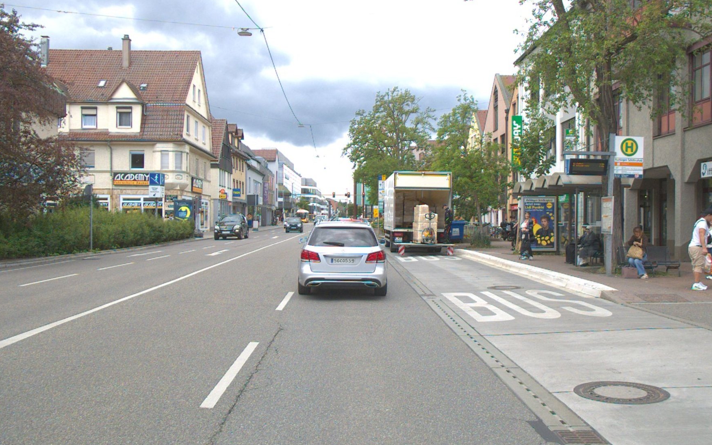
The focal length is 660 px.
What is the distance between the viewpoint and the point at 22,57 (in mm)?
19286

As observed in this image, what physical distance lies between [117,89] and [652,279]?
48.4 m

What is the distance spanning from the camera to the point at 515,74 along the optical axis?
1687 cm

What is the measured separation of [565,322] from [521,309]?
1540 millimetres

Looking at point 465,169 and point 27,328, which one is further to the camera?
point 465,169

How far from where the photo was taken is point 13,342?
7802 millimetres

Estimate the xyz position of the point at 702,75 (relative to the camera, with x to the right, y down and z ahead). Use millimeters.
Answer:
(10690, -4325, 20318)

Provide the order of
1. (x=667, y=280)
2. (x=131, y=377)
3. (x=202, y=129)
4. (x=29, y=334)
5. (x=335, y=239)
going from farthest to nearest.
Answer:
1. (x=202, y=129)
2. (x=667, y=280)
3. (x=335, y=239)
4. (x=29, y=334)
5. (x=131, y=377)

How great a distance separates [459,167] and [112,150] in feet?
100

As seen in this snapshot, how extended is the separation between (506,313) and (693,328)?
9.45 feet

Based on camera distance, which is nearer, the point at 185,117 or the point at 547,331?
the point at 547,331

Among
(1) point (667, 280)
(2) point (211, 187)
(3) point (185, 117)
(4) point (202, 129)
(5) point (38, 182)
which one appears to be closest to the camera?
(1) point (667, 280)

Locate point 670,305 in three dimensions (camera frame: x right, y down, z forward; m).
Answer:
(5.39, 1.36, 11.28)

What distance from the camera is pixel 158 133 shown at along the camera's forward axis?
171 ft

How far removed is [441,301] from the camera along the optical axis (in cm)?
1266

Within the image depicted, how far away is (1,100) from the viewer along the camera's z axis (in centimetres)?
2007

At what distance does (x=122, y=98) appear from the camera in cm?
5201

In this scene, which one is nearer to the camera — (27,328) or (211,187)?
(27,328)

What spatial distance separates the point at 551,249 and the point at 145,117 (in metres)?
37.6

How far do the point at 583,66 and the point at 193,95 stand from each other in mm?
45811

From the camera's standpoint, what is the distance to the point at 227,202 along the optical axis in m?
74.0

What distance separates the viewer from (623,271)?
16835 millimetres

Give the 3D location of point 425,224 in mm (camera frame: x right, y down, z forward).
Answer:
(2889, 59, 27450)
